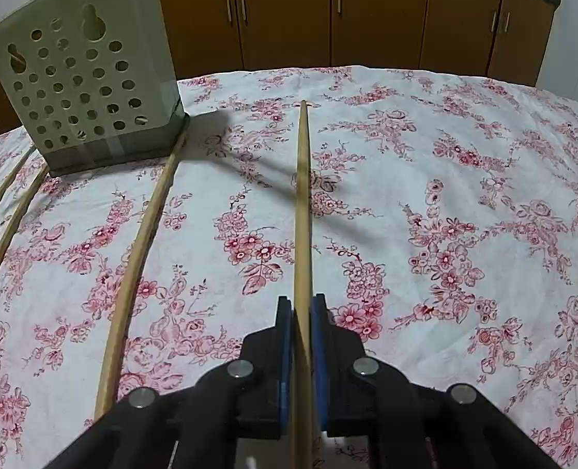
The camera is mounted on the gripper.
The floral tablecloth at pixel (x=508, y=203) vs the point at (x=451, y=43), which is nearer the lens? -> The floral tablecloth at pixel (x=508, y=203)
The point at (x=320, y=92) vs the point at (x=369, y=270), which is nearer the lens? -> The point at (x=369, y=270)
The point at (x=155, y=39) vs the point at (x=244, y=143), which is nearer the lens? -> The point at (x=155, y=39)
